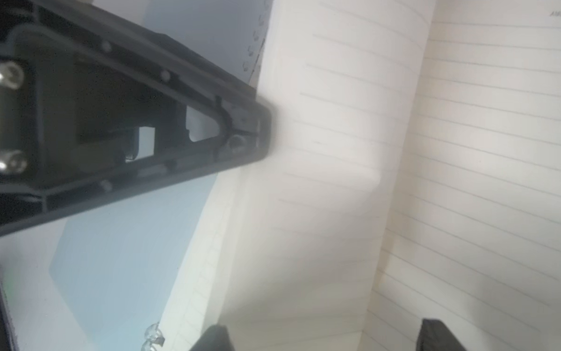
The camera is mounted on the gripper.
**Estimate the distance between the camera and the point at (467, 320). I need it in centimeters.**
Around 11.6 cm.

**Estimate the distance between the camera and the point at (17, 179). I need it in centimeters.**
Around 8.6 cm.

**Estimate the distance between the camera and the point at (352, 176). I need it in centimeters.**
Around 10.9 cm.

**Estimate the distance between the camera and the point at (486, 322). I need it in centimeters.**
Around 11.3 cm.

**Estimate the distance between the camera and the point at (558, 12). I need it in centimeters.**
Around 11.2 cm.

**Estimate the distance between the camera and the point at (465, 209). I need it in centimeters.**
Around 11.9 cm.

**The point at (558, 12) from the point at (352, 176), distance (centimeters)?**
Around 9.9 cm.

